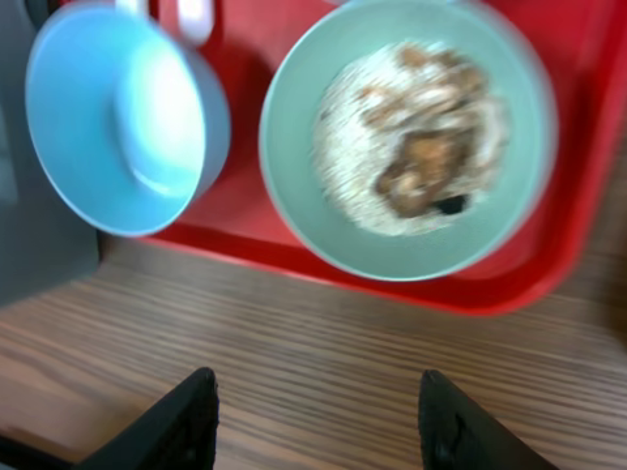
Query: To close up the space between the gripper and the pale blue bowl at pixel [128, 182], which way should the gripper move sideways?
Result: left
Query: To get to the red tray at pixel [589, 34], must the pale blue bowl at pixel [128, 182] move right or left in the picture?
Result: right
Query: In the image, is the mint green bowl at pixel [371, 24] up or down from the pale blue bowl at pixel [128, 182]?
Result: up
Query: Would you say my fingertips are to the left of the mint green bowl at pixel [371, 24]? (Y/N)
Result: Y
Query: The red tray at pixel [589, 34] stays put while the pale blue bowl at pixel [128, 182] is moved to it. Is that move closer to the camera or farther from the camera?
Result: closer
